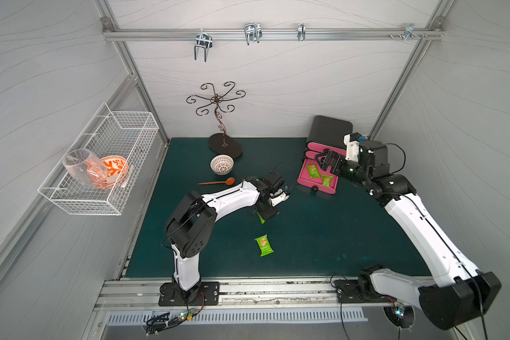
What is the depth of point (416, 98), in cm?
93.4
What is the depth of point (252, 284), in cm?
77.5
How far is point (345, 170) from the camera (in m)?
0.653
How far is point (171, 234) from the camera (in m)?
0.457
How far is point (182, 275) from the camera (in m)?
0.580
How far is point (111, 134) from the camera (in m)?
0.781
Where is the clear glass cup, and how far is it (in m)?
(91, 172), 0.559 m
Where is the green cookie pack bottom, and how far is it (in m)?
(263, 242), 0.856 m
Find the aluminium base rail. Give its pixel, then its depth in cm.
(125, 295), 75.7 cm
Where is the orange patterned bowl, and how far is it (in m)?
(117, 167), 0.686 m
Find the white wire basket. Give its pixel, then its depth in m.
(98, 175), 0.558 m
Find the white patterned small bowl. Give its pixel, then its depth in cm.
(221, 165), 110.4 cm
